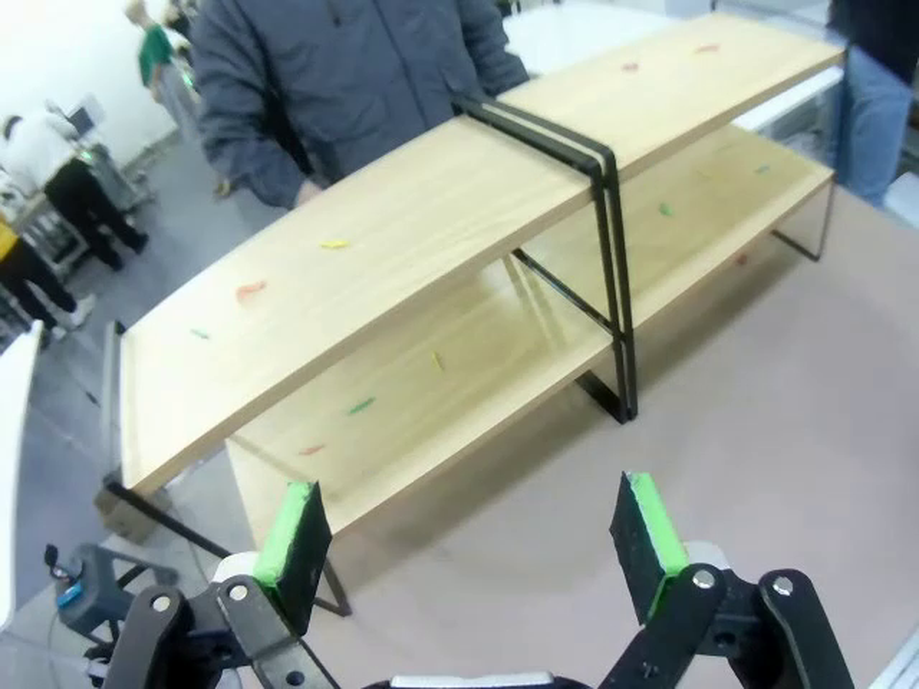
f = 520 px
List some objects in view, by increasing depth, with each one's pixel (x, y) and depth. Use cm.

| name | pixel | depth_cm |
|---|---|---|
| wooden shelf | [385, 243] | 37.5 |
| wooden shelf | [424, 394] | 51.1 |

